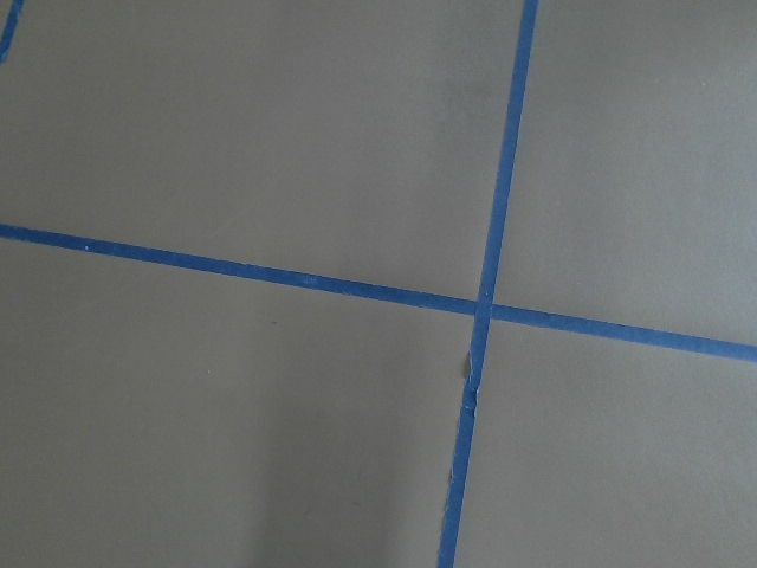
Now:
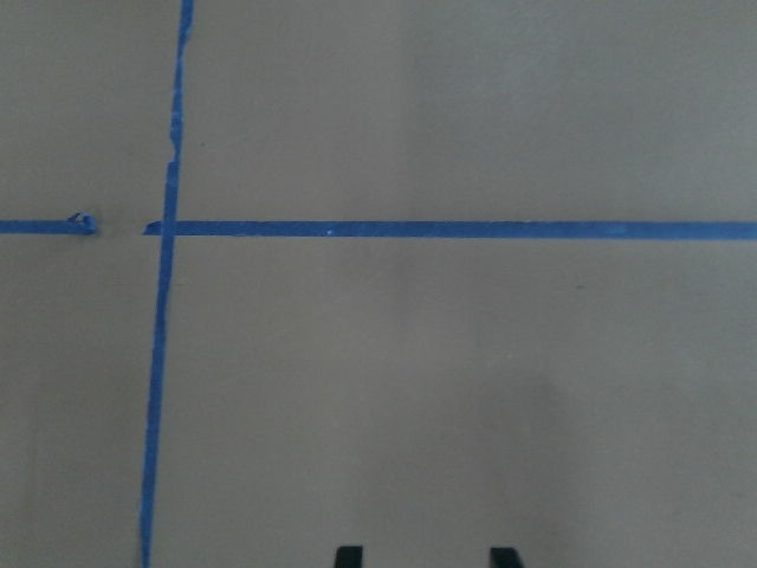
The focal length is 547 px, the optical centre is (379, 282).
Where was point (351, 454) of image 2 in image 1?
[68, 438]
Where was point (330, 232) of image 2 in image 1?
[87, 248]
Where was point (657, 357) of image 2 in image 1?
[319, 386]
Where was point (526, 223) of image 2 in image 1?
[244, 264]
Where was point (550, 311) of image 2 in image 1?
[248, 339]
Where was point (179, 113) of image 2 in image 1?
out of view
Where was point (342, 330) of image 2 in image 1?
[81, 332]
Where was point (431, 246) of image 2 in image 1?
[166, 272]
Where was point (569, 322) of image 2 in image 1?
[260, 349]
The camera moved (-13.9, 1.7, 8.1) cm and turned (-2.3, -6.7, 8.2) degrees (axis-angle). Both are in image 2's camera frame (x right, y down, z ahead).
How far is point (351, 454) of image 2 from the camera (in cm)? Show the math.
Match in image 1: (68, 438)
Lens distortion: small
Corrected for the turn = (68, 438) rotated by (2.3, 6.7, -8.2) degrees = (172, 442)
Disparity in x = 172 − 351 = -179 px
Pixels from centre = 172 − 379 = -207 px
Depth = (focal length × move right − pixels from centre × move ahead) ÷ disparity = (547 × (-13.9) − (-207) × 8.1) ÷ (-179) = (-7603.3 − (-1676.7)) ÷ (-179) = -5926.6 ÷ (-179) = 33.1 cm
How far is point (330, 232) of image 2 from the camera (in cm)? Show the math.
Match in image 1: (87, 248)
Lens distortion: small
Corrected for the turn = (87, 248) rotated by (2.3, 6.7, -8.2) degrees = (161, 264)
Disparity in x = 161 − 330 = -169 px
Pixels from centre = 161 − 379 = -218 px
Depth = (focal length × move right − pixels from centre × move ahead) ÷ disparity = (547 × (-13.9) − (-218) × 8.1) ÷ (-169) = (-7603.3 − (-1765.8)) ÷ (-169) = -5837.5 ÷ (-169) = 34.5 cm
